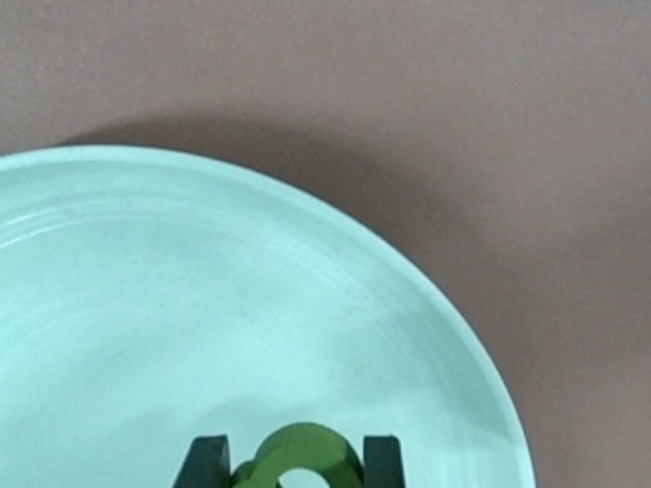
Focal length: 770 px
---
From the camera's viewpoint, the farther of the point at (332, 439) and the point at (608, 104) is the point at (608, 104).
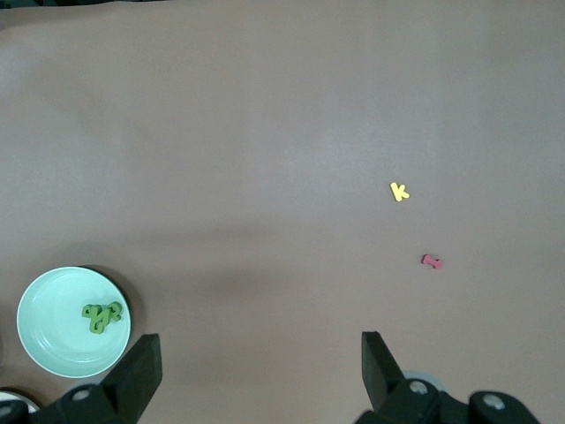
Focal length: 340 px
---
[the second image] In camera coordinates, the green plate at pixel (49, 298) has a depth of 61 cm.
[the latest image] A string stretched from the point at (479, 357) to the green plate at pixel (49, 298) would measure 78 cm.
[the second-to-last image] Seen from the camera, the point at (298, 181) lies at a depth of 20 cm.
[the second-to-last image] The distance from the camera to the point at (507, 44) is 19 cm.
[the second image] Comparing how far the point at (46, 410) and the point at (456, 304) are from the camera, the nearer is the point at (46, 410).
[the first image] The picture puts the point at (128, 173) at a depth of 18 cm.
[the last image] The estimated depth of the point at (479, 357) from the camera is 61 cm.
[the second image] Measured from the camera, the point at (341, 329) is 61 cm away.
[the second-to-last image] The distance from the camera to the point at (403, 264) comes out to 17 cm.
